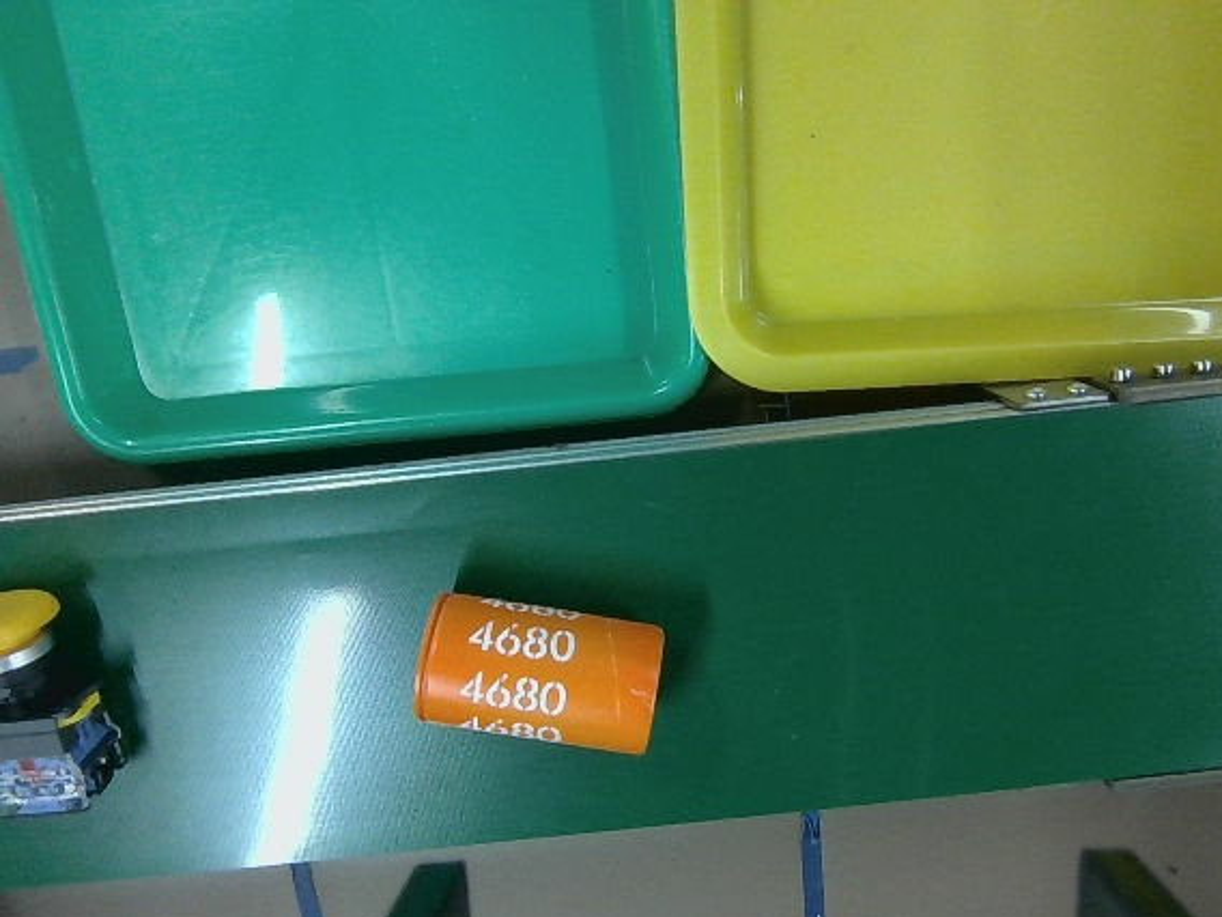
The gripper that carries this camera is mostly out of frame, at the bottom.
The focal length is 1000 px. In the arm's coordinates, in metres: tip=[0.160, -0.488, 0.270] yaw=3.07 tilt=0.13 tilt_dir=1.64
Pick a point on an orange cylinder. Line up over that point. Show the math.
Orange cylinder: pixel (508, 668)
Spot straight below the gripper: (716, 545)
Offset right in the picture ≈ -0.072 m
Offset up in the picture ≈ -0.033 m
Picture right, in the arm's axes = (cos(yaw), sin(yaw)) = (cos(3.07), sin(3.07)) = (-0.997, 0.072)
Picture up, in the arm's axes = (-sin(yaw), cos(yaw)) = (-0.072, -0.997)
Move = offset right × picture right + offset up × picture up = -0.072 × (-0.997, 0.072) + (-0.033) × (-0.072, -0.997) = (0.074, 0.028) m
Goal = tip + move = (0.160, -0.488) + (0.074, 0.028) = (0.234, -0.460) m
Length of the move = √(0.074² + 0.028²) = 0.079 m
Lined up before the move (within 0.02 m)? 0.079 ≥ 0.02, so no
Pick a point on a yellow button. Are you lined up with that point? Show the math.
Yellow button: pixel (26, 608)
Spot straight below the gripper: (716, 545)
Offset right in the picture ≈ -0.242 m
Offset up in the picture ≈ -0.013 m
Picture right, in the arm's axes = (cos(yaw), sin(yaw)) = (cos(3.07), sin(3.07)) = (-0.997, 0.072)
Picture up, in the arm's axes = (-sin(yaw), cos(yaw)) = (-0.072, -0.997)
Move = offset right × picture right + offset up × picture up = -0.242 × (-0.997, 0.072) + (-0.013) × (-0.072, -0.997) = (0.242, -0.004) m
Goal = tip + move = (0.160, -0.488) + (0.242, -0.004) = (0.402, -0.492) m
Length of the move = √(0.242² + (-0.004)²) = 0.242 m
Lined up (within 0.02 m)? 0.242 ≥ 0.02, so no
